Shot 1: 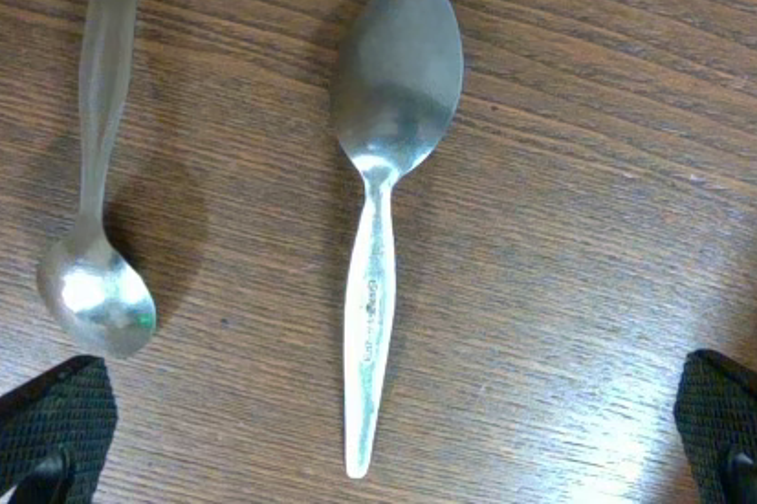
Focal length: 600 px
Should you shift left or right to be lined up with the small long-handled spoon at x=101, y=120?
Looks like left.
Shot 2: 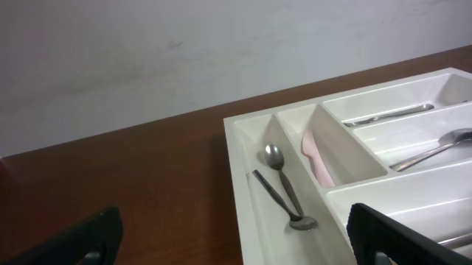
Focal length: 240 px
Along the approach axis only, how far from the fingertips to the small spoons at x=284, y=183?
About 205 mm.
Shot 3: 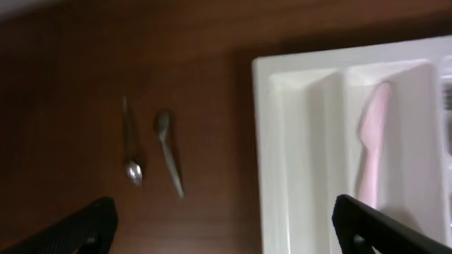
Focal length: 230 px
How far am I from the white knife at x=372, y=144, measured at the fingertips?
252 mm from the fingertips.
